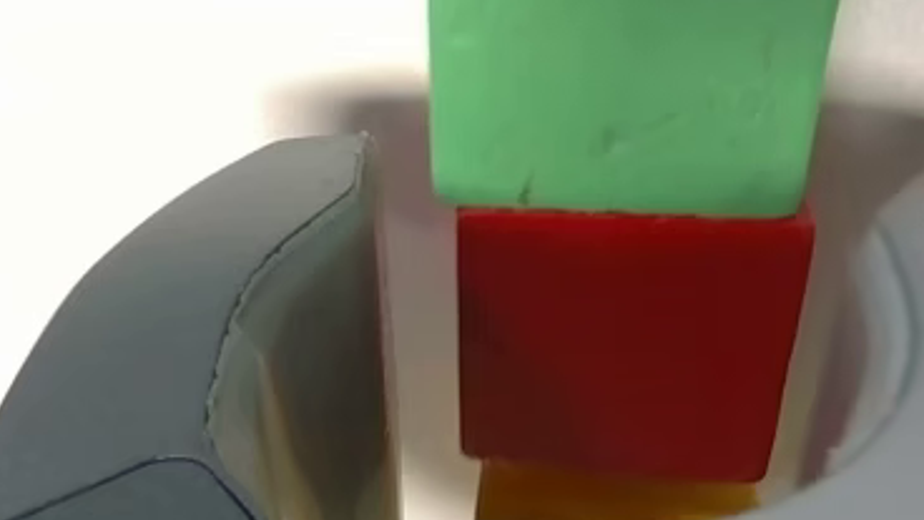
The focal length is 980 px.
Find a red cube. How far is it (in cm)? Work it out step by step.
Location: (628, 340)
Edges: (461, 343), (792, 348)
Apparent size = sqrt((792 - 461)^2 + (348 - 343)^2) = 331 px
Real size ≈ 3.8 cm
Distance from the camera = focal length * real size / apparent size = 980 * 3.8 / 331 = 11.3 cm
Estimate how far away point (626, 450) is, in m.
0.12
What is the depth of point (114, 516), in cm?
7.2
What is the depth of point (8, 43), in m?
0.16
